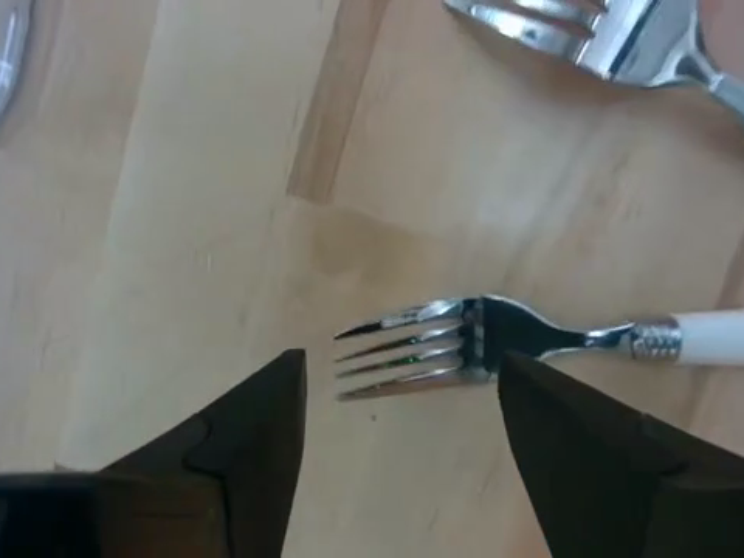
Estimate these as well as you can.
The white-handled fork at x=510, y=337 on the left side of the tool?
No.
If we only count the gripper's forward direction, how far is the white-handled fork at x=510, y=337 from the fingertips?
0.8 inches.
